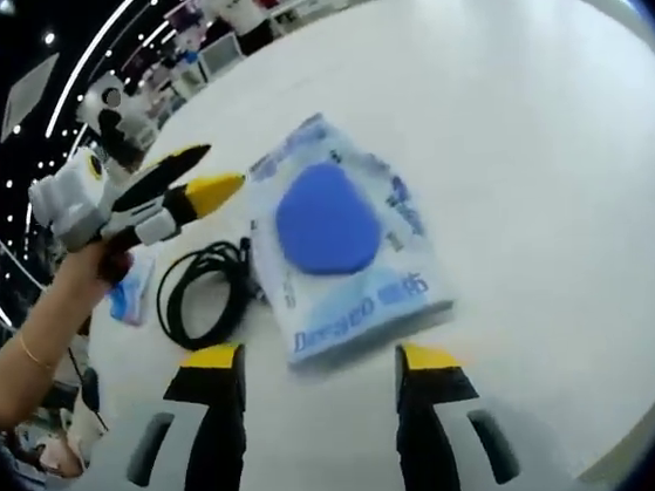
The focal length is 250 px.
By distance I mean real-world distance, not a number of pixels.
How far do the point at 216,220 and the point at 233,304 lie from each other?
13.0 cm

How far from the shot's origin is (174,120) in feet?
2.583

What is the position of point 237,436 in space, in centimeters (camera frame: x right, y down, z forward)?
(-3.1, 6.8, 6.4)

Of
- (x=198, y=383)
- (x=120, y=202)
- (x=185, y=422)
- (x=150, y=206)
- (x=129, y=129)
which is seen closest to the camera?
(x=185, y=422)

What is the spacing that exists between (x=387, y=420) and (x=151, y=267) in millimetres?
356

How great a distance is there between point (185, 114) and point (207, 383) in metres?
0.948

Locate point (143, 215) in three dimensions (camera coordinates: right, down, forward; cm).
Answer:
(-12.4, -2.0, 13.3)

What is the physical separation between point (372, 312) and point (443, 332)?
46mm

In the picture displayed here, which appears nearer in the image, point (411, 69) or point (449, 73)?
point (449, 73)

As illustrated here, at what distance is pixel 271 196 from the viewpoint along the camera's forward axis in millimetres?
230

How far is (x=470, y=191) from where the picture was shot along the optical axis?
6.11 inches

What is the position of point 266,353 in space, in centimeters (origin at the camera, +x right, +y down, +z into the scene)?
(-4.5, 8.1, 17.0)

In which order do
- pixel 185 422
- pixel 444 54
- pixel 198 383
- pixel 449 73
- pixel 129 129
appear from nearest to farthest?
1. pixel 185 422
2. pixel 198 383
3. pixel 449 73
4. pixel 444 54
5. pixel 129 129

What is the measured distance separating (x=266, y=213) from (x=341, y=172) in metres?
0.077

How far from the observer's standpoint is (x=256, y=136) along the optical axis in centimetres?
32.4

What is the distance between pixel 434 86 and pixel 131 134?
3171mm

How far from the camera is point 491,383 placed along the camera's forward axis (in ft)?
0.328

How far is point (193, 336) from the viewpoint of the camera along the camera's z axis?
207 mm

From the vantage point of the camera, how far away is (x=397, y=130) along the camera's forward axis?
0.211 m

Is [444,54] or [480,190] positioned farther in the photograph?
[444,54]

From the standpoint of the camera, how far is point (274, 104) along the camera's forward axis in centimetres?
35.3

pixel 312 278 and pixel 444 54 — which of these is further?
pixel 444 54

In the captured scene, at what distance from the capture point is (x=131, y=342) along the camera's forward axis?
258 millimetres
